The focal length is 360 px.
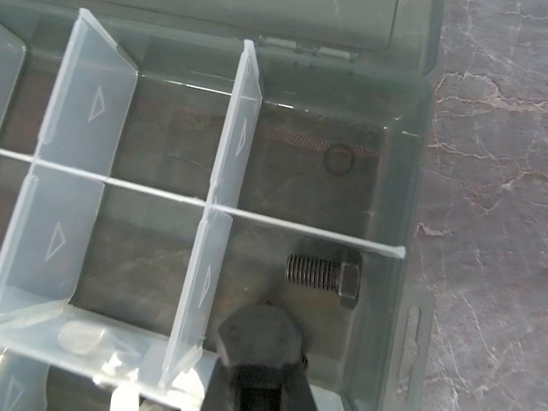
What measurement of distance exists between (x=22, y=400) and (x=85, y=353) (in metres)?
0.056

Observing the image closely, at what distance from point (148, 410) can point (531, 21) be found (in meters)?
0.265

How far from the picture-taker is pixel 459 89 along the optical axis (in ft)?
0.619

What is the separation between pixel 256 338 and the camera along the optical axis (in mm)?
86

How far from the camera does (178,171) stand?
18.8 cm

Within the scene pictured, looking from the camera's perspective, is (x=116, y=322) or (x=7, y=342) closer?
(x=7, y=342)

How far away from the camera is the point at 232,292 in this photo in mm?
182

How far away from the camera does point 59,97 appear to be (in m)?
0.140

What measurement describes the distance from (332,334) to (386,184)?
73 millimetres

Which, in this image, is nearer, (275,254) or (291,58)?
(291,58)

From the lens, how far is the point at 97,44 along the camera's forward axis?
0.503ft

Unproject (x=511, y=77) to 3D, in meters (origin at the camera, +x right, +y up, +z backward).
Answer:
(0.124, 0.063, -0.188)

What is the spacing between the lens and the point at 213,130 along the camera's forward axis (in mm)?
189

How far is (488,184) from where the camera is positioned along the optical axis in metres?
0.184

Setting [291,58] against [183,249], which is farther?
[183,249]

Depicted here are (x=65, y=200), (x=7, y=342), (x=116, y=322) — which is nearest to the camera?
(x=7, y=342)

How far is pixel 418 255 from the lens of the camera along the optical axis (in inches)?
7.18

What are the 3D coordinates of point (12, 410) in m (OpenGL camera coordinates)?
(-0.114, -0.082, -0.157)

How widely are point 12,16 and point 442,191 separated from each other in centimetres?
23.0

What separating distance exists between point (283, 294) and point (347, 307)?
32 mm

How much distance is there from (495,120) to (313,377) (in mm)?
152

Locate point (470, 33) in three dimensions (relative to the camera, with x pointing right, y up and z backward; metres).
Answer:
(0.106, 0.087, -0.191)

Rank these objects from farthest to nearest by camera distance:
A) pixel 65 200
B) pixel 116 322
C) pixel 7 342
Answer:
pixel 116 322
pixel 65 200
pixel 7 342
